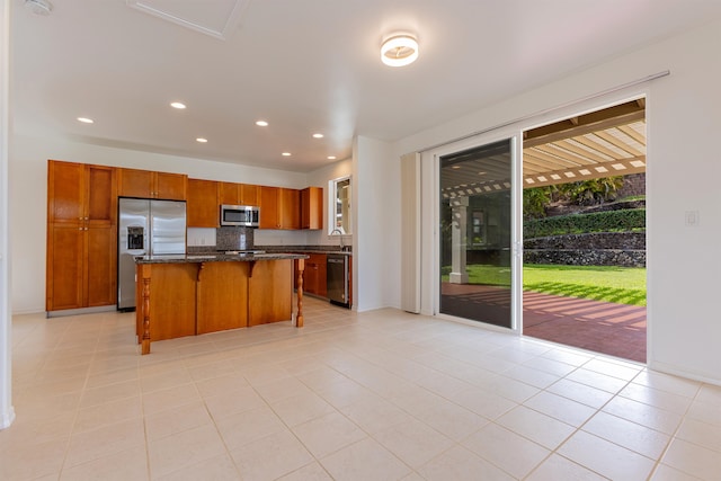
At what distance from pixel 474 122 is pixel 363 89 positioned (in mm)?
1501

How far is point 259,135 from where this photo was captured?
15.5 ft

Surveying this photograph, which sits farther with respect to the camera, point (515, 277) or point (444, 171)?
point (444, 171)

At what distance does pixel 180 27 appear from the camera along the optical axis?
2352 mm

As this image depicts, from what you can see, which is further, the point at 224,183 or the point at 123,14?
the point at 224,183

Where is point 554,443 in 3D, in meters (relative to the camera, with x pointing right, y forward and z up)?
(1.01, 1.66, -1.06)

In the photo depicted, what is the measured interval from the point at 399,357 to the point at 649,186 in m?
2.56

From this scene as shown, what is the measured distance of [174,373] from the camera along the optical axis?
2.55 meters

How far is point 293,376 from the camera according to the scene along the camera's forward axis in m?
2.49

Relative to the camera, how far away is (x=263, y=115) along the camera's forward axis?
13.0ft

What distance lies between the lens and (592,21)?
2.28 m

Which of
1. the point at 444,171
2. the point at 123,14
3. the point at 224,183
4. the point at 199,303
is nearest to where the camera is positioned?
the point at 123,14

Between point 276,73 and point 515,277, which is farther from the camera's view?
point 515,277

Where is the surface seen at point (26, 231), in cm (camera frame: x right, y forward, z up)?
(-491, 467, 13)

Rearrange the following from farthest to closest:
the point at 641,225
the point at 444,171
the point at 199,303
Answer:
the point at 641,225
the point at 444,171
the point at 199,303

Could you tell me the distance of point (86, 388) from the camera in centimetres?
228

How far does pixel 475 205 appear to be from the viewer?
13.3 feet

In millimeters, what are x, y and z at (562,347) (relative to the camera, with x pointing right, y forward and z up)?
(2035, 3195, -1077)

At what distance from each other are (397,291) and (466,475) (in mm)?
3653

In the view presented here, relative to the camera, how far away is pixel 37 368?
8.52 ft

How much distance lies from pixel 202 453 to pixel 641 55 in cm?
419

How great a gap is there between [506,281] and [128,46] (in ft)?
14.0

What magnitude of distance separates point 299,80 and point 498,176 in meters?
2.48
